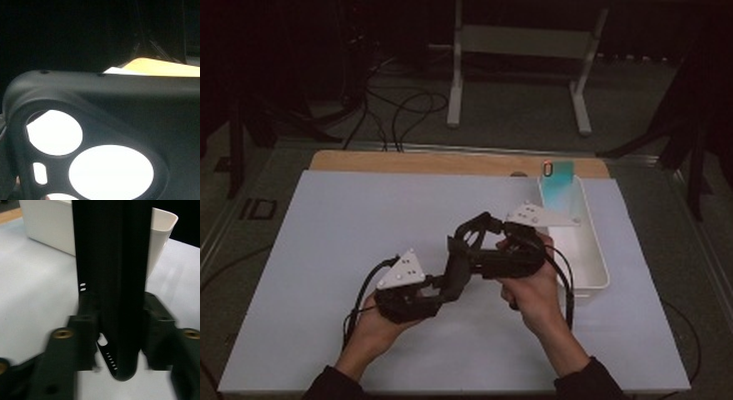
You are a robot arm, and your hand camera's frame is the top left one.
Please give distance of the spot at pixel [101, 0] from the black phone case located at [190, 123]. Use a full sentence.
Answer: The Euclidean distance from the spot at pixel [101, 0] to the black phone case located at [190, 123] measures 54.5 inches.
Which one's further back, the spot at pixel [144, 71] or the black phone case located at [190, 123]? Use a full sentence.
Answer: Comparing how far the spot at pixel [144, 71] and the black phone case located at [190, 123] are from the camera, the farther is the spot at pixel [144, 71].
Estimate the distance between the camera and the spot at pixel [162, 67]. Use a full sentence.
Answer: The spot at pixel [162, 67] sits 23.3 inches from the camera.
Range to the spot at pixel [186, 31]? Use a full sentence.
Answer: The spot at pixel [186, 31] is at a depth of 61.1 inches.
What distance is there between the spot at pixel [162, 67] and the spot at pixel [24, 60]? Use a full sentence.
Answer: The segment joining the spot at pixel [162, 67] and the spot at pixel [24, 60] has a length of 26.8 inches.
Determine the distance from the spot at pixel [33, 157] to the spot at pixel [144, 71]. Use a full sentence.
Answer: The straight-line distance between the spot at pixel [33, 157] and the spot at pixel [144, 71] is 21.3 inches.
Which lies at the greater depth: the spot at pixel [24, 60] or the spot at pixel [33, 157]? Use a full sentence.
Answer: Between the spot at pixel [33, 157] and the spot at pixel [24, 60], the one that lies farther from the camera is the spot at pixel [24, 60].
